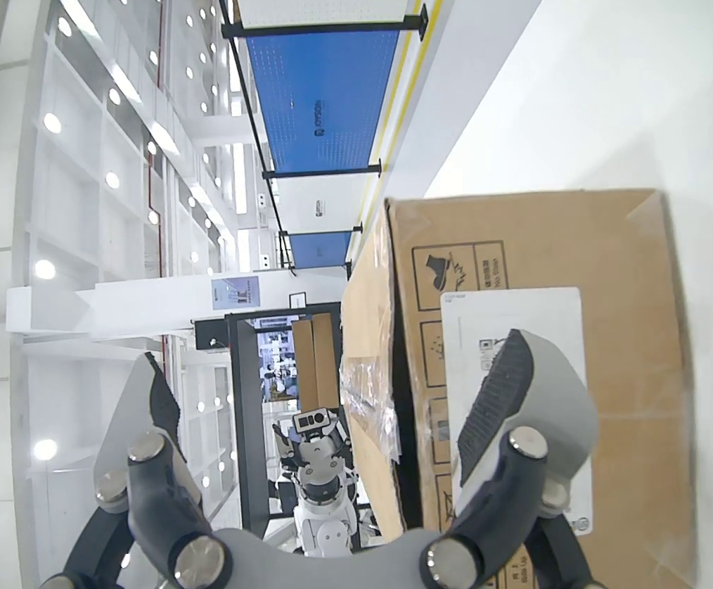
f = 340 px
Does the camera see the point at (491,188) at a greater distance than the point at (479,535)? Answer: Yes.
The point at (289,114) — depth? Answer: The point at (289,114) sits about 2.549 m away.
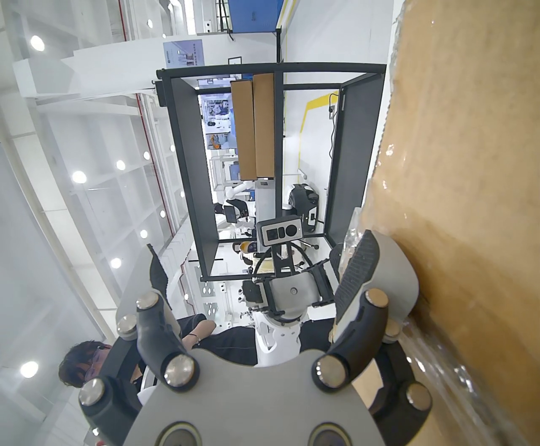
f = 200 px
Does the camera see the point at (94,256) at a greater distance than the point at (265,52)? Answer: Yes.
The point at (60,184) — depth? Answer: The point at (60,184) sits about 3.020 m away.
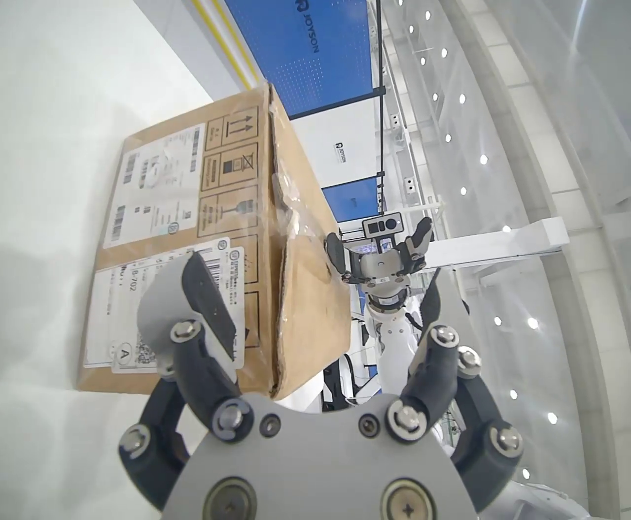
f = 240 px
Does the camera see the point at (540,228) at a greater distance than the point at (243,286)? Answer: Yes.
The point at (558,466) — depth? Answer: The point at (558,466) sits about 4.751 m away.
